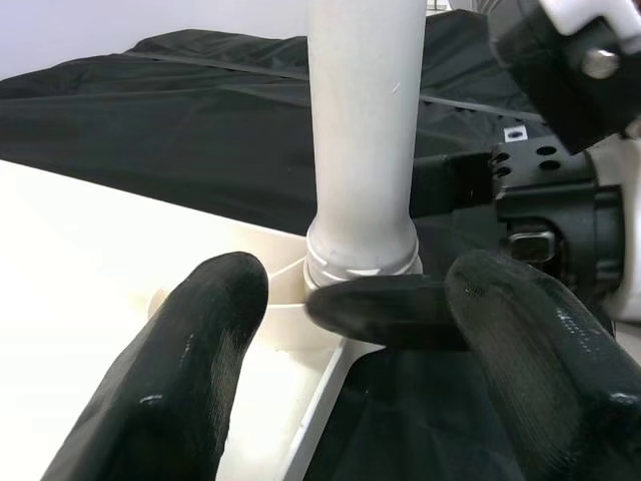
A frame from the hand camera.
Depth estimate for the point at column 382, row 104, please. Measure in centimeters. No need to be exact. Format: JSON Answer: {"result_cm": 13}
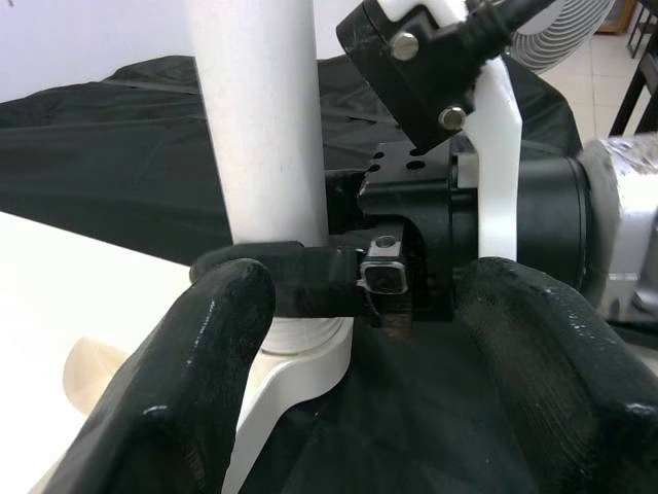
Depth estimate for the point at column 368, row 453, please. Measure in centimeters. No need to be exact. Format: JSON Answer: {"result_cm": 17}
